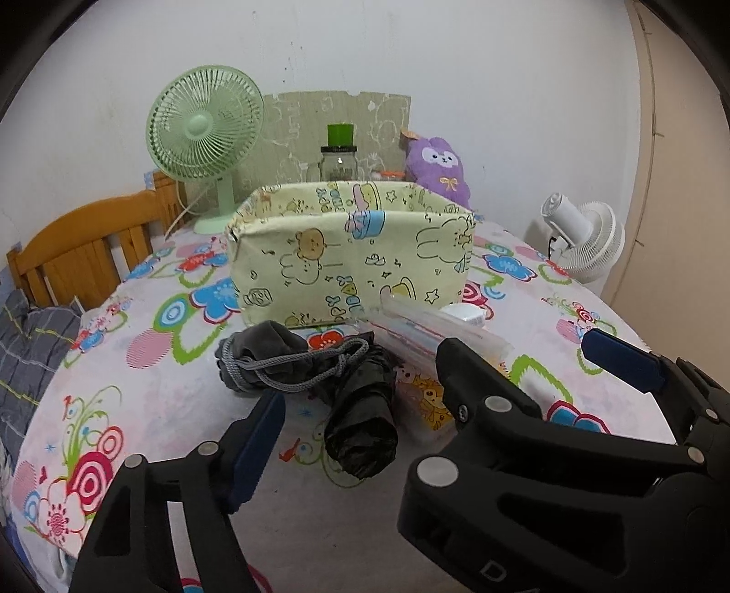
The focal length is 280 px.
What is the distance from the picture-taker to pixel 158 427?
0.14 meters

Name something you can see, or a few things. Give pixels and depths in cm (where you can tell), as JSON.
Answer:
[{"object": "black umbrella", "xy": [360, 415], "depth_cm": 10.8}, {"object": "clear zip bag", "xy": [438, 338]}, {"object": "grey pouch", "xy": [259, 351], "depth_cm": 14.7}, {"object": "yellow fabric bin", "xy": [351, 260], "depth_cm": 20.2}, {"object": "grey cord", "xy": [305, 365]}, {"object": "floral table", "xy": [150, 402], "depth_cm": 15.8}]

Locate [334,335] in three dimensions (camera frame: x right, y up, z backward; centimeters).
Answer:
(-2.7, -1.3, -23.0)

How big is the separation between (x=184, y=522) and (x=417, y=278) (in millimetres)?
237

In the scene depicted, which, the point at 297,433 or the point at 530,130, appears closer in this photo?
the point at 297,433

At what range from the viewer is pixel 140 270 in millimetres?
333

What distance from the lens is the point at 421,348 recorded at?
0.16 metres

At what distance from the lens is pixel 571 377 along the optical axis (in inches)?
7.48

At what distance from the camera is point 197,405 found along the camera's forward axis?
163 millimetres

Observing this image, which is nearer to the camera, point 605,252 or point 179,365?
point 179,365

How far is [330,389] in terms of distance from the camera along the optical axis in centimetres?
15.5

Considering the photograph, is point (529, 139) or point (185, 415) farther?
point (529, 139)

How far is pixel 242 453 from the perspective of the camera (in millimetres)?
67

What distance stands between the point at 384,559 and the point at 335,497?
42mm

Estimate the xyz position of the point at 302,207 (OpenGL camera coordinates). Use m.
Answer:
(-0.076, 0.130, -0.304)

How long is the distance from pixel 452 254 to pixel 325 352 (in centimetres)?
13.4

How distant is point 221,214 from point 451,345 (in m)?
0.56

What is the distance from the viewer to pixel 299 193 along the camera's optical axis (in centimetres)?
29.5
